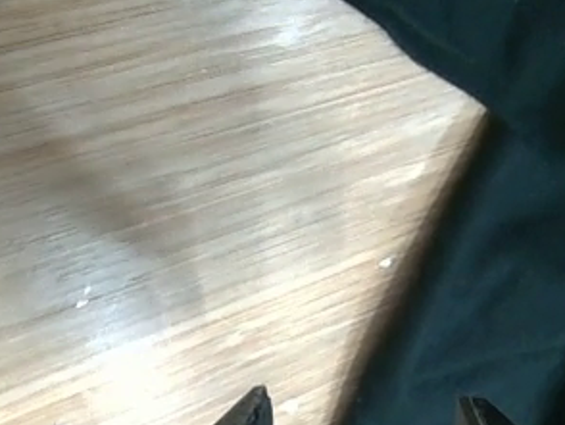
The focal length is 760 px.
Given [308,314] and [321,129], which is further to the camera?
[308,314]

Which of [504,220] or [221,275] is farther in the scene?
[504,220]

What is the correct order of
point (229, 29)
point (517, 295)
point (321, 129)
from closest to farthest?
point (229, 29)
point (321, 129)
point (517, 295)

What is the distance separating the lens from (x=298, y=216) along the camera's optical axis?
15.7 cm

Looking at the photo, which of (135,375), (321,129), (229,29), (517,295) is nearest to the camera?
(229,29)

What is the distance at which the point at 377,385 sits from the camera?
0.703 feet

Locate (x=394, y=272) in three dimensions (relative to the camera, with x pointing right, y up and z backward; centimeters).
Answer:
(2.8, -1.5, -18.6)

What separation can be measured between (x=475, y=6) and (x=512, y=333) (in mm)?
118

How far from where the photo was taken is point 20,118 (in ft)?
0.380

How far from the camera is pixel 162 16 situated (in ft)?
0.380

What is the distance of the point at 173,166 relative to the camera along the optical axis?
134 mm

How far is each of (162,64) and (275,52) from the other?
0.063ft

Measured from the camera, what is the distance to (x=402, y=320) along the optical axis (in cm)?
20.1

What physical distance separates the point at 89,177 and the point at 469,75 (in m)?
0.071

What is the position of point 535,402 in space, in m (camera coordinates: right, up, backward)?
(0.096, -0.072, -0.273)

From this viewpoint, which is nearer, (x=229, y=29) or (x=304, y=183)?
(x=229, y=29)

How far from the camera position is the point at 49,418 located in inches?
6.31

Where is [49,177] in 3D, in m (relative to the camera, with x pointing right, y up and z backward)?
(-0.036, 0.005, -0.124)

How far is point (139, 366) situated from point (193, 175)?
4.9 centimetres

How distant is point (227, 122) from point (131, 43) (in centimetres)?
2.3

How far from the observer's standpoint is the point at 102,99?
12.0 cm

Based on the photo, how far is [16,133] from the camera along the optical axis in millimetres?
117

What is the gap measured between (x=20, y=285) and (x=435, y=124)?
8.6 centimetres
